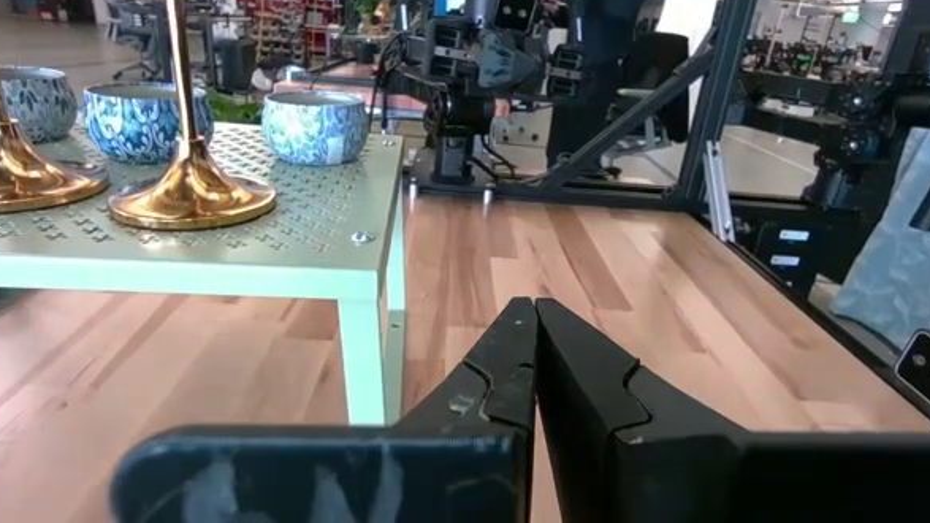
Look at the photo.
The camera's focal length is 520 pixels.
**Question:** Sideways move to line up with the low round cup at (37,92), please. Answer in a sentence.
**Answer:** The side offset from the fingertips to the low round cup at (37,92) works out to 10.3 in left.

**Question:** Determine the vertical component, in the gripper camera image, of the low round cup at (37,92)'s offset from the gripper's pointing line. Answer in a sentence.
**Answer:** On the wrist cam picture, the low round cup at (37,92) is away from where the fingers aim, vertically, by 1.5 in up.

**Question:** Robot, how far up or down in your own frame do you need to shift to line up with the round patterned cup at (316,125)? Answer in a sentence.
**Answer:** In the gripper's frame, the round patterned cup at (316,125) sits relative to its pointing line, up or down, at 0.7 in up.

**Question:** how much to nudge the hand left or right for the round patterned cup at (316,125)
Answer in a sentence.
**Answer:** The lateral offset of the round patterned cup at (316,125) from the gripper fingertips is 4.2 in left.

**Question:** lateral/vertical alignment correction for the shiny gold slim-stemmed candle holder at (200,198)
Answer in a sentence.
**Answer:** Before approaching the shiny gold slim-stemmed candle holder at (200,198), the arm must first move 4.9 in left and 0.1 in up.

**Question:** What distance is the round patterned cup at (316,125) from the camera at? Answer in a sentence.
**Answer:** The distance from the camera to the round patterned cup at (316,125) comes out to 11.3 in.

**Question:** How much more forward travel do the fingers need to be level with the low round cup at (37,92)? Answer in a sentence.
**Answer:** Looking down the gripper's axis, the fingertips are behind the low round cup at (37,92) by 7.8 in.

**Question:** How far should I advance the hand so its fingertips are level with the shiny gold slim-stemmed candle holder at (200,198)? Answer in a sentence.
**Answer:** The forward offset of the shiny gold slim-stemmed candle holder at (200,198) from the gripper's fingertips along the gripper's pointing direction is 4.0 in.

